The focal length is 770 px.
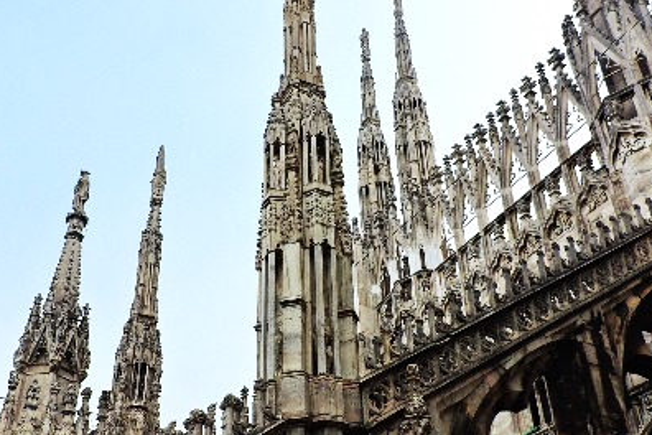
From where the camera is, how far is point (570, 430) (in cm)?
1185

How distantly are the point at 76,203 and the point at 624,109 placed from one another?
2150cm

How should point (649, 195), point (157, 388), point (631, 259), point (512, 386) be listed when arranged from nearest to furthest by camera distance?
point (512, 386), point (631, 259), point (649, 195), point (157, 388)

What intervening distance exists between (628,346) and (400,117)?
63.4ft

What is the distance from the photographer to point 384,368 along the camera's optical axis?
9.61 m

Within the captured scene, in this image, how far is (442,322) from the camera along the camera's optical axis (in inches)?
417

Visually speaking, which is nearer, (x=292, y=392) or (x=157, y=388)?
(x=292, y=392)

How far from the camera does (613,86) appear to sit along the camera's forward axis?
19.2 meters

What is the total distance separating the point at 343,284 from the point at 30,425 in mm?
15492

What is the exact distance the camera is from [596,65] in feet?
65.6

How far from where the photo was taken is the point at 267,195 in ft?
35.9

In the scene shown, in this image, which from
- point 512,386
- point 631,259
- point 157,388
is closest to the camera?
point 512,386

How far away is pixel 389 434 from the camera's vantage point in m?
9.11

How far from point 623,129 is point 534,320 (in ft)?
25.2

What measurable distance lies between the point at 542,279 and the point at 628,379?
560 cm

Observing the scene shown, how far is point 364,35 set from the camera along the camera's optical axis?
42163mm

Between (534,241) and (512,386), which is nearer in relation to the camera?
(512,386)

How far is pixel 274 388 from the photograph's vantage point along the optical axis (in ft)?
30.1

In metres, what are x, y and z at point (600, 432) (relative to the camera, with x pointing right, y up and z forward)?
(3.99, -3.14, 11.49)

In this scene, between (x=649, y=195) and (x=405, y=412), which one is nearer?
(x=405, y=412)

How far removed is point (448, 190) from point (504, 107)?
133 inches

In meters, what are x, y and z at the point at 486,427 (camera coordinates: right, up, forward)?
(2.04, -2.68, 9.96)

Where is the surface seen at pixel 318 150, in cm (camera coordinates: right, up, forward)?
(-11, 98, 1138)
